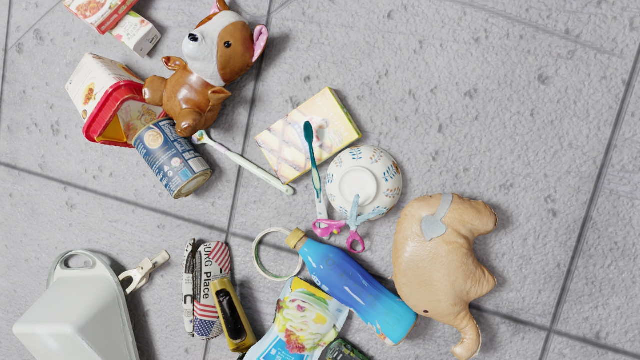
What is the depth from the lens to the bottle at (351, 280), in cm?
67.3
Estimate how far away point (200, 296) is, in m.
0.711
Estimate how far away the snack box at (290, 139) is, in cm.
68.5
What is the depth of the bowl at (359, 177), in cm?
65.5
